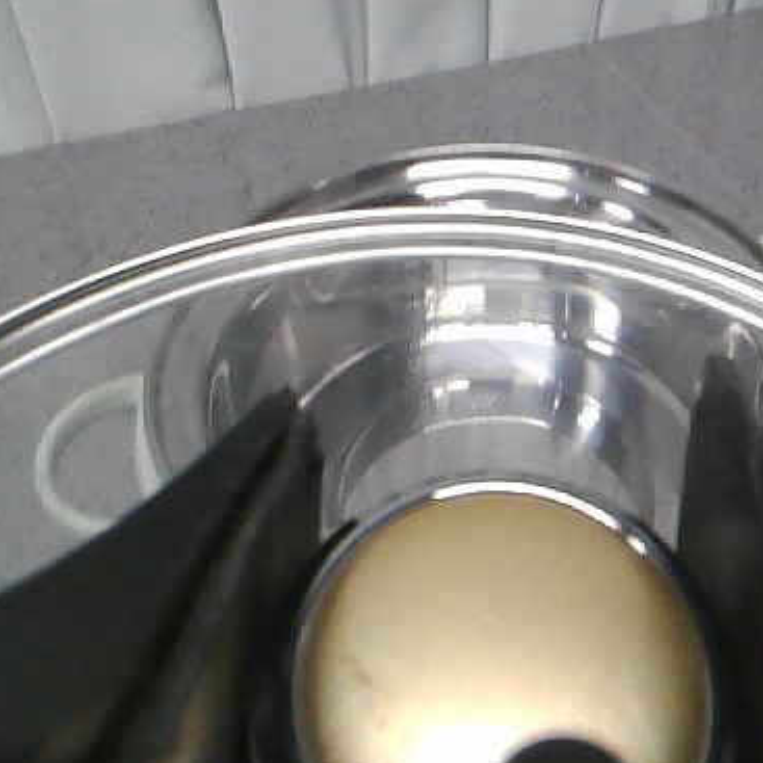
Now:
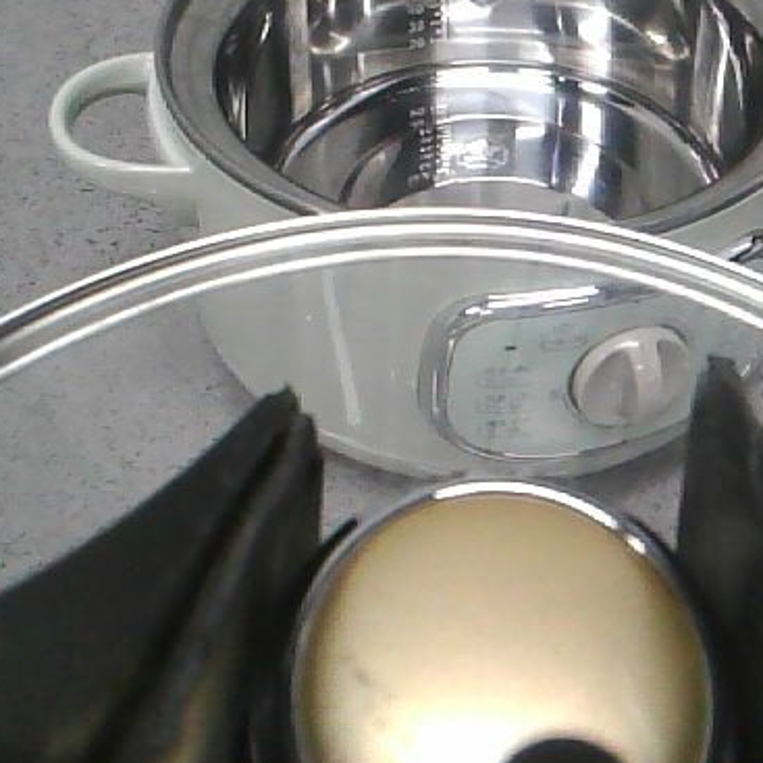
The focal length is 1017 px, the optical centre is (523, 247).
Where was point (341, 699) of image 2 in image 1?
moved
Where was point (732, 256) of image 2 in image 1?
hidden
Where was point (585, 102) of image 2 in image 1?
[584, 361]
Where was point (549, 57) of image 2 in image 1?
[549, 313]
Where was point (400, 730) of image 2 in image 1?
moved
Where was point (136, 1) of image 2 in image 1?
[133, 212]
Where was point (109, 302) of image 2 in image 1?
moved
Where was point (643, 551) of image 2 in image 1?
on the gripper
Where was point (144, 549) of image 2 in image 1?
on the gripper
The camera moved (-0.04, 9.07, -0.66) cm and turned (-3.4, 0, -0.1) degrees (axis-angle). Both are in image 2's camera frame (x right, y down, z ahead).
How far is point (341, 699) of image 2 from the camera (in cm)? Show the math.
Same point in image 1: it moved, so can't triangulate
Depth by eye ≈ 9.0 cm
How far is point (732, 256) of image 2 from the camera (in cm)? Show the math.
Same point in image 1: hidden, so can't triangulate
Depth by eye ≈ 30.9 cm
